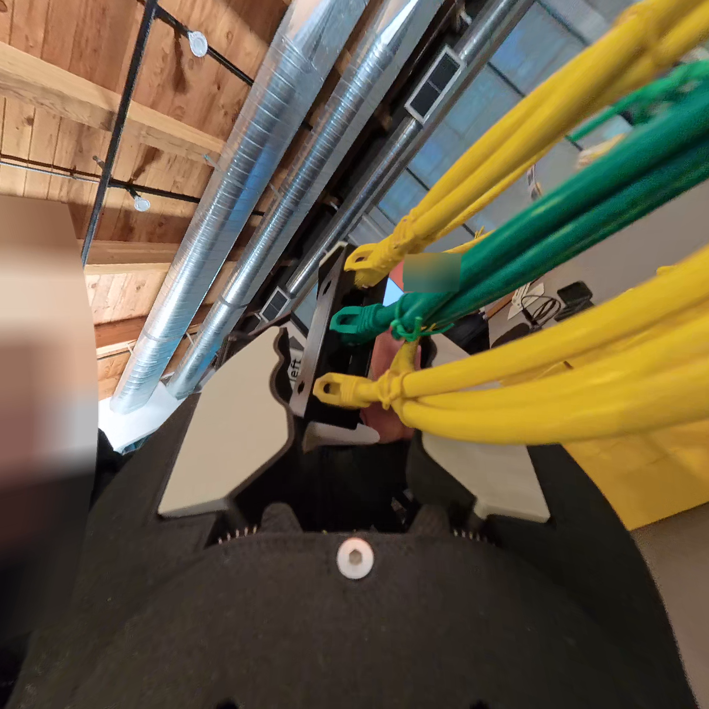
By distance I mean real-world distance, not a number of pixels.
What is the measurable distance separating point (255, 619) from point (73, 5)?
2.918 m

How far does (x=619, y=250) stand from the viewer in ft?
2.930

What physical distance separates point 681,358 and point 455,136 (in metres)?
5.544

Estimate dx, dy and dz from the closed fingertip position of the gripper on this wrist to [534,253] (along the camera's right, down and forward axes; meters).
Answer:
(0.043, -0.014, -0.071)

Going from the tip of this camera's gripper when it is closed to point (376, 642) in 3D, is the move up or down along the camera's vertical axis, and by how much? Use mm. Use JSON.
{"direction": "down", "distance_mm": 50}

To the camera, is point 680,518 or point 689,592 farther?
point 680,518

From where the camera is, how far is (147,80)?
6.900ft

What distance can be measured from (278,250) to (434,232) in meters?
3.956

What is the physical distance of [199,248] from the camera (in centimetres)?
291.3

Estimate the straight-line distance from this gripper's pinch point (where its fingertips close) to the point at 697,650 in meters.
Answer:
0.272

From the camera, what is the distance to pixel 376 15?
96.28 inches

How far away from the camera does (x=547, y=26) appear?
3681 millimetres

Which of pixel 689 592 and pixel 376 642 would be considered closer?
pixel 376 642

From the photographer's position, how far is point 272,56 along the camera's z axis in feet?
6.973

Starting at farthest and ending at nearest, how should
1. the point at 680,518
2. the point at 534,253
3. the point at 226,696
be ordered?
the point at 680,518, the point at 534,253, the point at 226,696

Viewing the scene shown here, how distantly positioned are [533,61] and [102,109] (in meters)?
4.874

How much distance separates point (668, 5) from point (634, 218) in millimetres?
32

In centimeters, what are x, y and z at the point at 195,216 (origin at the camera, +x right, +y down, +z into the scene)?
(-150.1, -129.9, 280.9)

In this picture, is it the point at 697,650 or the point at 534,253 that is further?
the point at 697,650

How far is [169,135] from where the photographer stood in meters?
2.195

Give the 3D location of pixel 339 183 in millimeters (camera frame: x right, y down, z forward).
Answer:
(-227, -2597, 4522)

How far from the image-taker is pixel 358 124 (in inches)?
115.49

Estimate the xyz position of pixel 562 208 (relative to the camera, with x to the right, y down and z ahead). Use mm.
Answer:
(46, -32, 66)

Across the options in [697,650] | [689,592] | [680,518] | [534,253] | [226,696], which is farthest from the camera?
[680,518]

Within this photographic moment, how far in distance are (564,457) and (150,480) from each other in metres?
0.095

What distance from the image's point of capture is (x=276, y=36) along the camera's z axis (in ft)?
6.853

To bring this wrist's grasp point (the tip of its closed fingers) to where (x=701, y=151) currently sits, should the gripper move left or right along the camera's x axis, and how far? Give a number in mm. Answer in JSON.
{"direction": "right", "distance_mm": 63}
